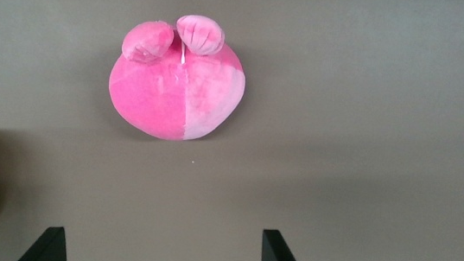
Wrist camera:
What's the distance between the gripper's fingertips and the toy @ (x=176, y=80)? 10.2 in.
